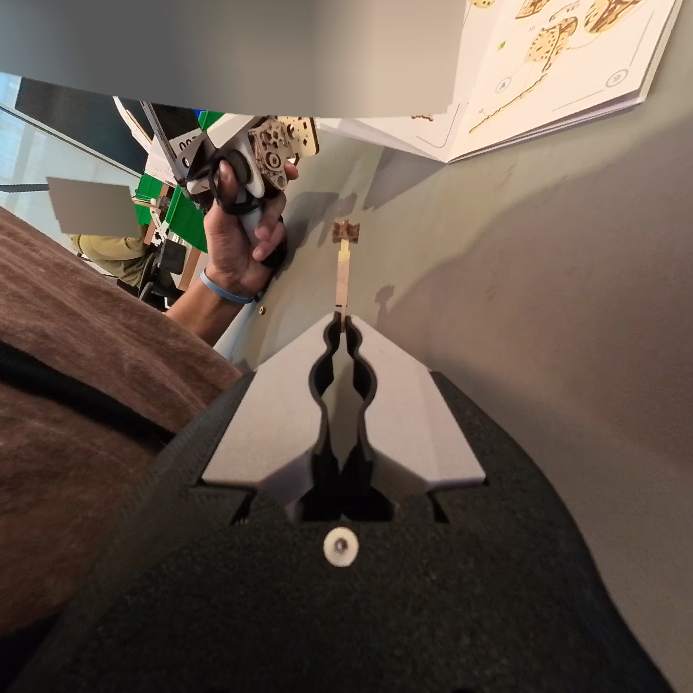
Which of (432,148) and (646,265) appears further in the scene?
(432,148)

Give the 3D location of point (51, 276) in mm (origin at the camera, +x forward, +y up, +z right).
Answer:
(222, 53, -226)

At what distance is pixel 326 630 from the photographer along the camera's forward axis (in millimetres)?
41

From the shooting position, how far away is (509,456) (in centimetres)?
6.9

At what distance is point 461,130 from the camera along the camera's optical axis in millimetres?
180

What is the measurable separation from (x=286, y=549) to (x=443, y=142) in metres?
0.221

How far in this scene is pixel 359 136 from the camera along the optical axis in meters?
0.187

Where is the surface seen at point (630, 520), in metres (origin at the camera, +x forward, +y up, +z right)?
(0.090, -0.054, 0.087)

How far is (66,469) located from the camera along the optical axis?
0.162 meters

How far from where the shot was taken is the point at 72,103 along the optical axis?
2658 millimetres

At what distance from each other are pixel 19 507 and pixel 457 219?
0.875 feet

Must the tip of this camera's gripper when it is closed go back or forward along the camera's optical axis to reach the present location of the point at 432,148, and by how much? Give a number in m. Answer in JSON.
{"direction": "forward", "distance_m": 0.029}

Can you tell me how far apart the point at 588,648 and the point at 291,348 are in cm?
9.5

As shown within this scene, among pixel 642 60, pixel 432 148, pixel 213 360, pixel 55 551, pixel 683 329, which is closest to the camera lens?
pixel 683 329

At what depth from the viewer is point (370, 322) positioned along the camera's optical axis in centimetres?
20.4

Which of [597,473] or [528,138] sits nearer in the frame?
[597,473]

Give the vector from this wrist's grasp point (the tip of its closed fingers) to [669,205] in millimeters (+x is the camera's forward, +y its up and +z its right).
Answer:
(-52, 34, 113)

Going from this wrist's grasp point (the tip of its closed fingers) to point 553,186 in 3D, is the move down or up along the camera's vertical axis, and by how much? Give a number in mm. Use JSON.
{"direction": "up", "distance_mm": 57}

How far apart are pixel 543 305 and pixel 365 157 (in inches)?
8.57

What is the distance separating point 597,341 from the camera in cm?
10.7

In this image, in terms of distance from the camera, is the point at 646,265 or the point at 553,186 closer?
the point at 646,265

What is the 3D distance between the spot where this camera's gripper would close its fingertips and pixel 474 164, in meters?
0.119

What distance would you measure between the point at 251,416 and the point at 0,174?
224.30 inches

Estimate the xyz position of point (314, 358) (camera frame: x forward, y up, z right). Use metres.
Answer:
(0.102, -0.004, -0.011)

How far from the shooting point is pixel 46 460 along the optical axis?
15.6 centimetres

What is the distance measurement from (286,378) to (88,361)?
190mm

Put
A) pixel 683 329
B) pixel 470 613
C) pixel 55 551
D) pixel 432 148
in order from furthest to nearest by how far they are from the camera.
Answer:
pixel 432 148
pixel 55 551
pixel 683 329
pixel 470 613
